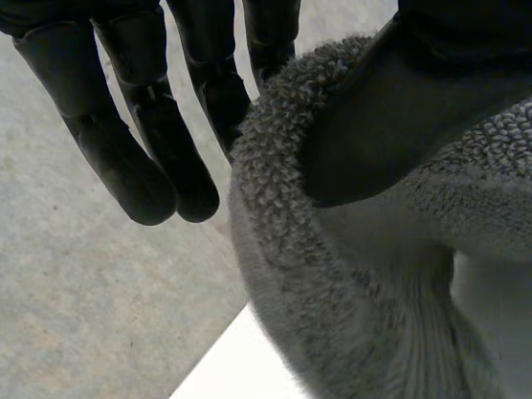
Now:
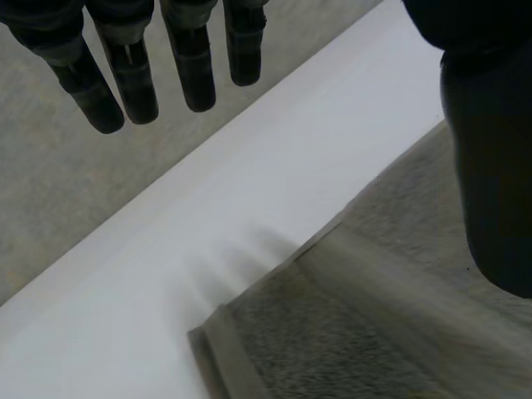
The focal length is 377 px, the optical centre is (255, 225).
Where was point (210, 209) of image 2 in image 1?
out of view
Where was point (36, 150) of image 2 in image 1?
[49, 394]
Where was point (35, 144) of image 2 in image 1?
[47, 388]
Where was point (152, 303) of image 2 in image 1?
out of view
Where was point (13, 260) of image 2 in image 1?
out of view
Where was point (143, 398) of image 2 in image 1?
out of view
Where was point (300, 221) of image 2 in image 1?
out of view
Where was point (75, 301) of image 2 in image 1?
out of view
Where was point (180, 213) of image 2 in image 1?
out of view
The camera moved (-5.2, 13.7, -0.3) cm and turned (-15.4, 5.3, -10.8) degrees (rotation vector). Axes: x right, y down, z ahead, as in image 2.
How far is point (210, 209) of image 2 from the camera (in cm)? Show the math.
In image 1: out of view, so can't triangulate
Depth by eye ≈ 39.2 cm
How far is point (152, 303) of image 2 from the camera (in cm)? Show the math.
In image 1: out of view, so can't triangulate
Depth by eye ≈ 31.5 cm
